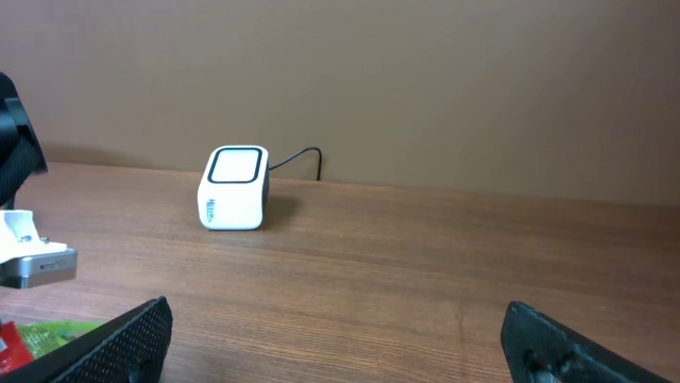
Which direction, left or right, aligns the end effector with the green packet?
left

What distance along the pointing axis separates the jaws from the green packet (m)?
0.123 metres

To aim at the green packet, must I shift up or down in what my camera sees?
down

